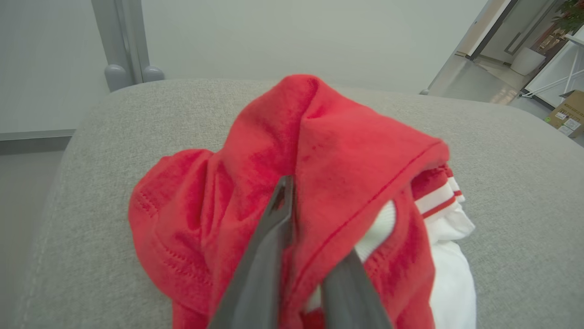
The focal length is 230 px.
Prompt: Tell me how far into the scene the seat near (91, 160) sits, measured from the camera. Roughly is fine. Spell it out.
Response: Eighteen centimetres.

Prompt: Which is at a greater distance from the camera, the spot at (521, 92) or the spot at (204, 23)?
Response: The spot at (521, 92).

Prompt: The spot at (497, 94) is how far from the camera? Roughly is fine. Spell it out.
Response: Two hundred twenty-five centimetres.

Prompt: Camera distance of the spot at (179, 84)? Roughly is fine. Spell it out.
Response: Twenty-seven centimetres.

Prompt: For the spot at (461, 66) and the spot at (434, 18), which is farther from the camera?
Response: The spot at (461, 66).

